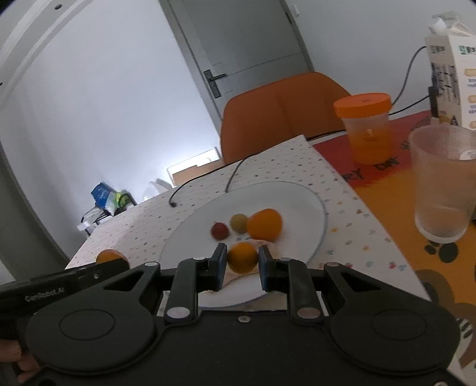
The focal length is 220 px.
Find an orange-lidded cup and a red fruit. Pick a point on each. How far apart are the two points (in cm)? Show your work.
Orange-lidded cup: at (364, 113), depth ≈ 28.0 cm
Red fruit: at (220, 232), depth ≈ 30.1 cm
Offset across the image ≈ 27.4 cm
Depth offset = 30.1 − 28.0 = 2.1 cm
Total distance = √(offset across the image² + depth offset²) = √(27.4² + 2.1²) = 27.5 cm
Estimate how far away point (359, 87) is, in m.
0.980
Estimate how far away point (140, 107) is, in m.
1.574
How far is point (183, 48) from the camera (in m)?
1.361
